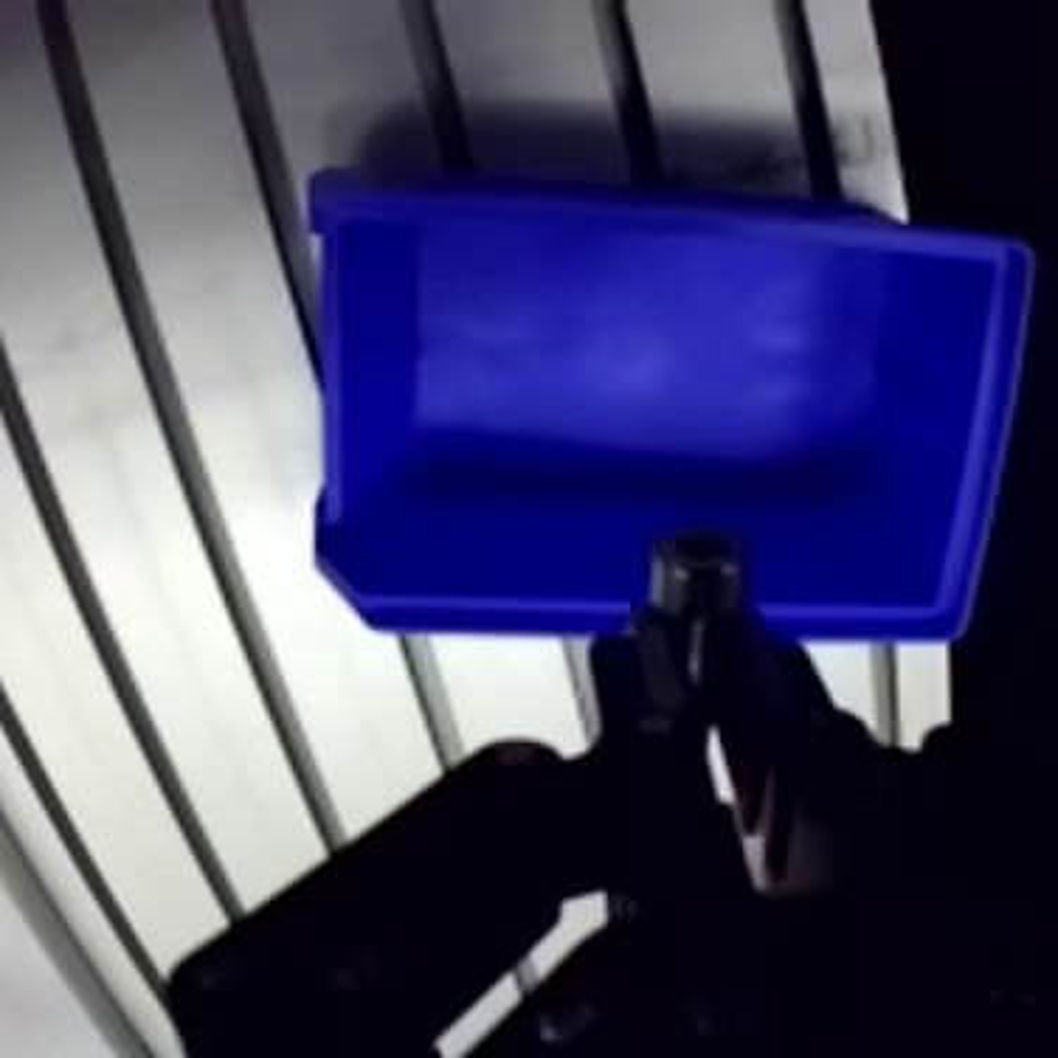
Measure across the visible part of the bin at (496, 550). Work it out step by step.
Real span ≈ 17.1 cm
Edges: (325, 403), (1008, 430)
Span in the image = √((1008 - 325)² + (430 - 403)²) = 684 px
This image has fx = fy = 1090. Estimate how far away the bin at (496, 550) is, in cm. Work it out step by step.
Distance = focal length · real span / span in the image = 1090 · 17.1 / 684 = 27.2 cm
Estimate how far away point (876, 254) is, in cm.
29.3
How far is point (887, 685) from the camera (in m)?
0.356
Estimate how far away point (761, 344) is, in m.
0.306
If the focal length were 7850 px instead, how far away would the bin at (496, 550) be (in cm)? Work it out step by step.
Distance = focal length · real span / span in the image = 7850 · 17.1 / 684 = 196.2 cm
